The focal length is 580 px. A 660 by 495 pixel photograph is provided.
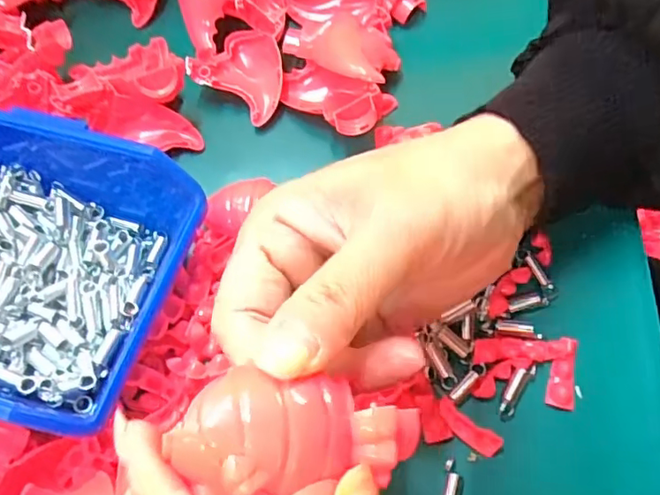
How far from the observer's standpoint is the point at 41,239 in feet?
0.891

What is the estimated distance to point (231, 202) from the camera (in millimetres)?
294

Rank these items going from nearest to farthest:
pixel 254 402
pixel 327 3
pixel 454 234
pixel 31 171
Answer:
pixel 254 402
pixel 454 234
pixel 31 171
pixel 327 3

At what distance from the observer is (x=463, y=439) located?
0.812 ft

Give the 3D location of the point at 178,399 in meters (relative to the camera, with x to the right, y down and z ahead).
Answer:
(-0.066, 0.066, 0.255)

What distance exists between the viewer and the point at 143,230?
29.5 centimetres

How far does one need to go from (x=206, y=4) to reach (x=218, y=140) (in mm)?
84

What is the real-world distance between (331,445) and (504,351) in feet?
0.430

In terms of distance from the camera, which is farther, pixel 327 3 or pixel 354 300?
pixel 327 3

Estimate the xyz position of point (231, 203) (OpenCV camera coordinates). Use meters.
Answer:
(-0.050, -0.022, 0.292)

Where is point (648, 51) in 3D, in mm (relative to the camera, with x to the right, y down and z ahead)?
(126, -78, 231)

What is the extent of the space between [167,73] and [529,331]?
229 mm

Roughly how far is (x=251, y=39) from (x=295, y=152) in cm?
7.8

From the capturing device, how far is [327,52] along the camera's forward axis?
0.319m

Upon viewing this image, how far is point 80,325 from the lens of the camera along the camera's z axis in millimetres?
259

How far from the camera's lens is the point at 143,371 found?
0.861ft

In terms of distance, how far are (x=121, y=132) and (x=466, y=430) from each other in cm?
24.3

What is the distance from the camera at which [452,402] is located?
9.91 inches

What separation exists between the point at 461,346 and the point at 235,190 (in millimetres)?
136

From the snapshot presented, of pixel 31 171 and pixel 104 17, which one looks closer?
pixel 31 171

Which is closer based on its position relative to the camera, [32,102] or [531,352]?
[531,352]

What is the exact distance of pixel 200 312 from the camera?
27.2 centimetres

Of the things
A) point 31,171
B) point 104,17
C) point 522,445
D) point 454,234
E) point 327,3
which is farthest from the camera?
point 104,17
